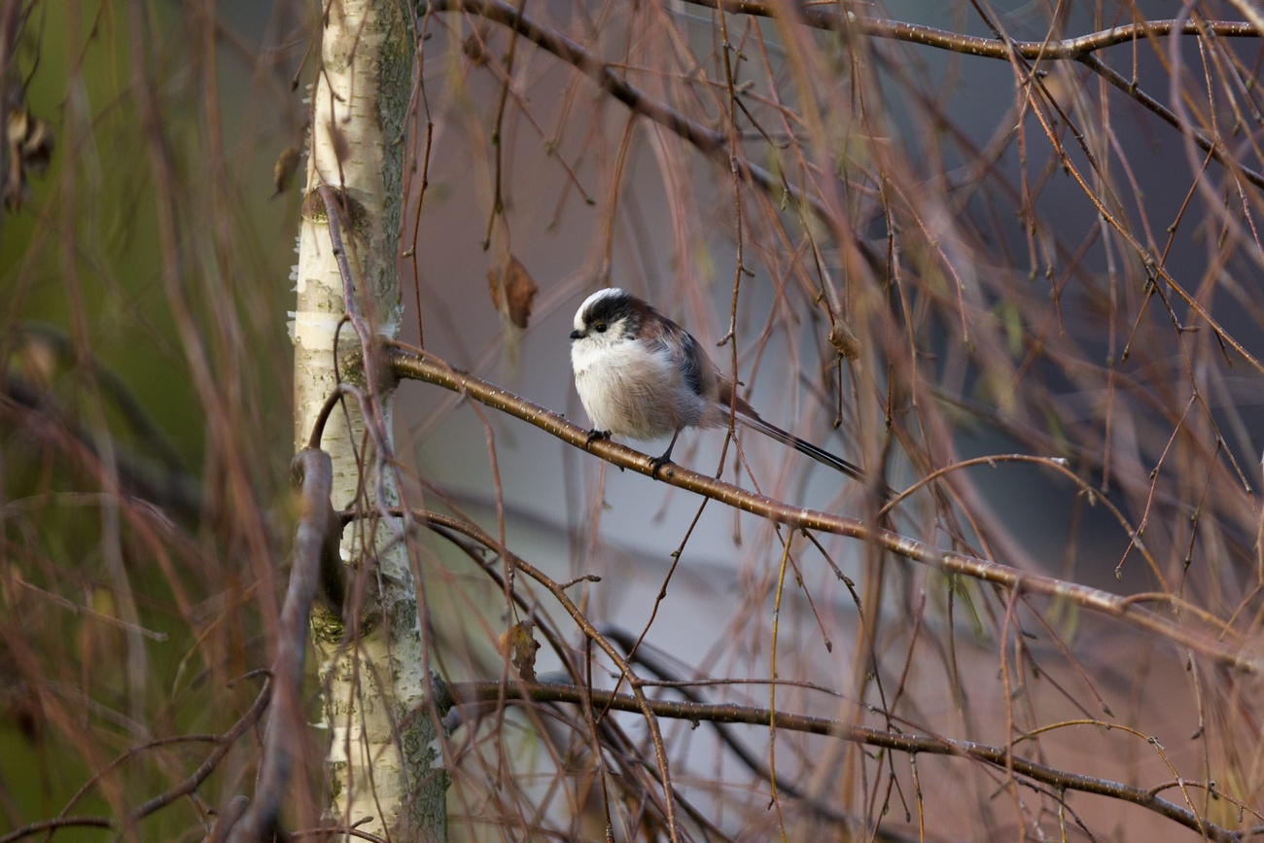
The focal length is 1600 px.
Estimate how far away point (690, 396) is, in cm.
58.2
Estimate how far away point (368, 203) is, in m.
0.434
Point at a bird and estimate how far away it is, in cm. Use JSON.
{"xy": [658, 380], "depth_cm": 56.9}
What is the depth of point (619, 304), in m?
0.578
